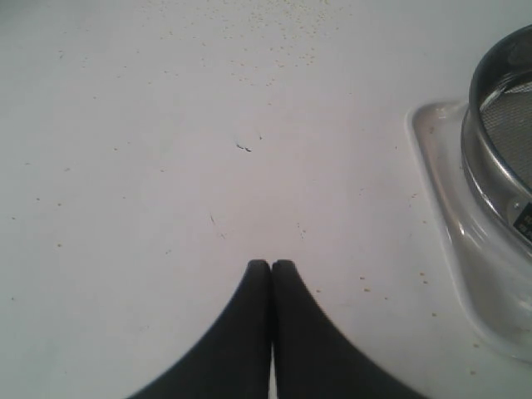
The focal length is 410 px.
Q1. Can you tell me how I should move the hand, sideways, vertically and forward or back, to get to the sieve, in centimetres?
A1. The move is 16.5 centimetres to the right, 0.9 centimetres up and 19.2 centimetres forward.

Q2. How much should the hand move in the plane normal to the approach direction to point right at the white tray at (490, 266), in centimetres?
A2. To center the white tray at (490, 266) on the tool axis, the gripper moves 12.4 centimetres to the right and 5.4 centimetres down.

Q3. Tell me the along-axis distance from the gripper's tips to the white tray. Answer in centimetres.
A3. That'd be 9.8 centimetres.

